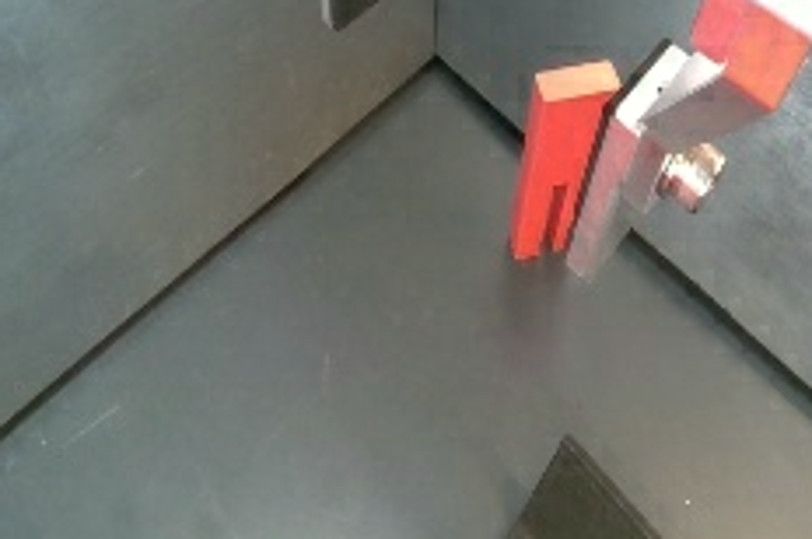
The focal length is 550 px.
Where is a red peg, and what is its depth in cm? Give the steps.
Pixel: (558, 159)
Edge pixels: (542, 254), (580, 65)
Size in the image = sqrt((580 - 542)^2 + (254 - 65)^2) = 193 px
Physical size ≈ 10.5 cm
Depth = focal length * physical size / size in the image = 550 * 10.5 / 193 = 29.9 cm
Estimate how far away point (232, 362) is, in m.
0.30
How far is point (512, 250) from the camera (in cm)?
33.5
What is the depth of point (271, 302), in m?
0.32
